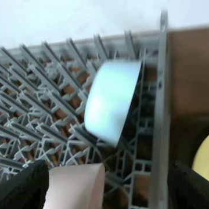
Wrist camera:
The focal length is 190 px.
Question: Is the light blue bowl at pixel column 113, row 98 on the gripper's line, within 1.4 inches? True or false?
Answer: true

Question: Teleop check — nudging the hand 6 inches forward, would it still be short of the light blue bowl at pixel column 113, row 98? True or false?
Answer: false

